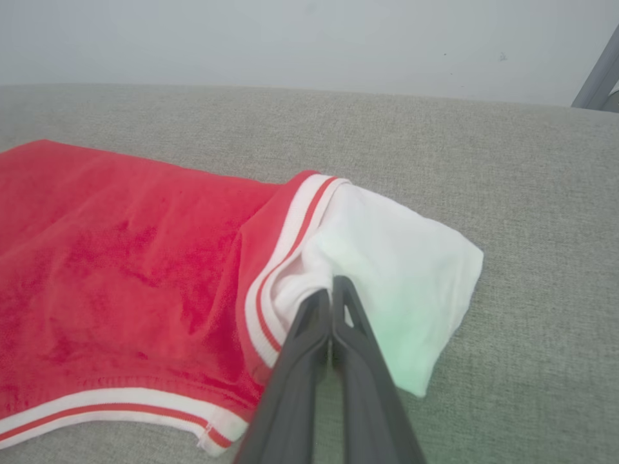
Query: Estimate depth: the surface at <486, 133>.
Result: 23.0 cm.
Query: I need the depth offset of the surface at <42, 96> relative to the surface at <575, 258>, please.
Result: 17.3 cm.
Query: how far between the surface at <164, 109> and the surface at <24, 178>
Result: 12.4 cm.
Query: Check whether the surface at <592, 437> lies at a greater depth than the surface at <466, 67>. Write 1 for yes and 0 for no.
Result: 0
Query: Tell me the distance from the viewpoint to the surface at <164, 109>.
Result: 29.2 cm.
Query: Not the pixel distance, the real one: how far is the surface at <575, 258> from the surface at <592, 437>?
Result: 8.9 cm.
